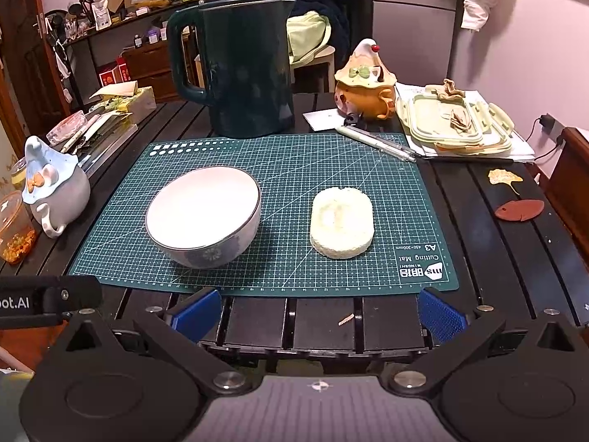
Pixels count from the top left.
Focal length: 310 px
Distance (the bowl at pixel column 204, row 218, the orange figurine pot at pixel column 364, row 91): 34.0 centimetres
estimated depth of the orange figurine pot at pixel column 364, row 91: 46.9 centimetres
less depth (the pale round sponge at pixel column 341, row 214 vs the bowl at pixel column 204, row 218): the bowl
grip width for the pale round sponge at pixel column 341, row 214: 6.5 centimetres
